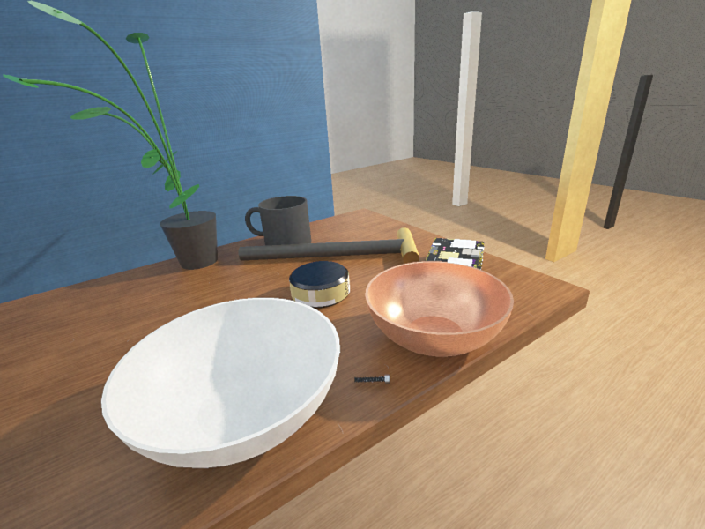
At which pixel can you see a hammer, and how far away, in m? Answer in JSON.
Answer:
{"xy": [336, 249], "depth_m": 0.644}

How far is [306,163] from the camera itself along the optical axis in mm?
967

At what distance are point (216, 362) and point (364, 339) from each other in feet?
0.545

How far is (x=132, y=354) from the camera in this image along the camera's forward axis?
34.2 centimetres

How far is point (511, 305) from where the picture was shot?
0.384m

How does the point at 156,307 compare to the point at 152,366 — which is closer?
the point at 152,366

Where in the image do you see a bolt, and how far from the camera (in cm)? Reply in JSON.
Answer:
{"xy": [373, 379], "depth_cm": 37.1}

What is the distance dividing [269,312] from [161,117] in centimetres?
37.8

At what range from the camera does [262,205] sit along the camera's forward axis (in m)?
0.704

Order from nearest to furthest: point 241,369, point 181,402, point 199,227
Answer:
1. point 181,402
2. point 241,369
3. point 199,227

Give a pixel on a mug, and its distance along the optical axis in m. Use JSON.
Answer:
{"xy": [282, 220], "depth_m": 0.663}

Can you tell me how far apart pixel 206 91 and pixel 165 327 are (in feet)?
1.982

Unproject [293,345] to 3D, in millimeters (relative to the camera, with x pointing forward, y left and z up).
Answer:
(400, 63, -87)

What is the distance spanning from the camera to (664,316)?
1.543 meters

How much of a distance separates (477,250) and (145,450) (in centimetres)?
48.2

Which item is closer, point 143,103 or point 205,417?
point 205,417

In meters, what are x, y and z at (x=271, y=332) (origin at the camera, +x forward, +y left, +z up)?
(0.413, 0.089, -0.076)

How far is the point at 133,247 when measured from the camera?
804mm

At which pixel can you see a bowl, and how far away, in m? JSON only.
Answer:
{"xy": [222, 382], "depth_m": 0.383}

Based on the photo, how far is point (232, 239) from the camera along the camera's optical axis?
923 millimetres

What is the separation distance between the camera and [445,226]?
8.694 ft
